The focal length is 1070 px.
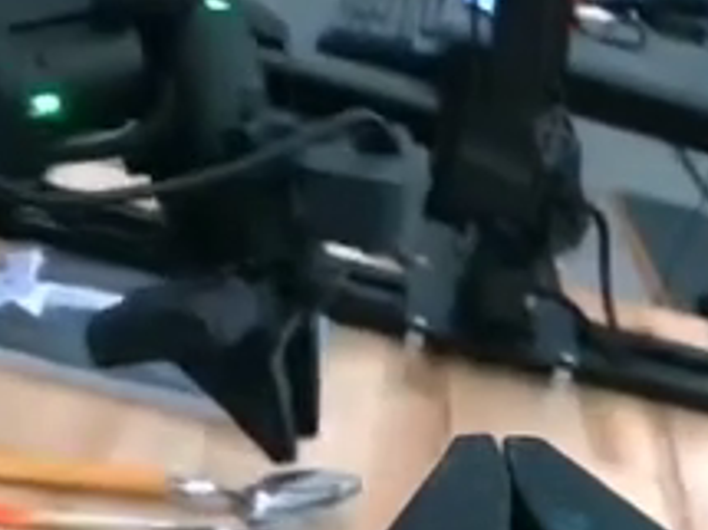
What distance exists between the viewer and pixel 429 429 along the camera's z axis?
2.150 feet

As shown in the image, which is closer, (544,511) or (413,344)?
(544,511)

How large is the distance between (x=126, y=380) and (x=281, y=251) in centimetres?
22.1

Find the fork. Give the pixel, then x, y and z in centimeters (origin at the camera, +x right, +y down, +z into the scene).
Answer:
(74, 518), at (-13.1, 11.9, 50.5)

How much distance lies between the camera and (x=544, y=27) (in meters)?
0.634

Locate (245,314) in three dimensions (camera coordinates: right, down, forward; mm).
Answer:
(-41, 19, 416)

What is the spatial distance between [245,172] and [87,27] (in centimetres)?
7.8

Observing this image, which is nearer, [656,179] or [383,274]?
[383,274]

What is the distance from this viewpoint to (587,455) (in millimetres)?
675

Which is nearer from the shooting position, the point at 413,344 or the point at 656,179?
the point at 413,344

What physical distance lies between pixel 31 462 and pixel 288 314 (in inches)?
6.81

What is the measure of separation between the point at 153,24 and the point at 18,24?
5.1 cm

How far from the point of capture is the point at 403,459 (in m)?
0.621

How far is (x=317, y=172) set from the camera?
42.4 centimetres

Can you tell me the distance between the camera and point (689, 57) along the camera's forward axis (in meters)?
1.349

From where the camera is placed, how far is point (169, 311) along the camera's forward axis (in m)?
0.375

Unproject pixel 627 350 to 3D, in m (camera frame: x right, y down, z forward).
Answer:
(0.208, 0.065, 0.799)

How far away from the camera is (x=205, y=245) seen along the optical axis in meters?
0.429
